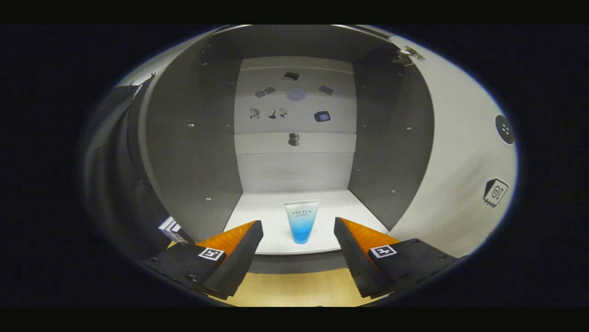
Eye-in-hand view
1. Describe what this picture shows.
A fisheye view shows a two-fingered gripper with orange parts in front of a blue and white tube standing on a white surface, with dark panels on both sides.
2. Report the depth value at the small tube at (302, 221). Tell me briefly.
Maybe 23.6cm.
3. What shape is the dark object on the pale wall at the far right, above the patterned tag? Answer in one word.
Round
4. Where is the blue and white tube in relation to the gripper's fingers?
The tube is between the two gripper fingers.
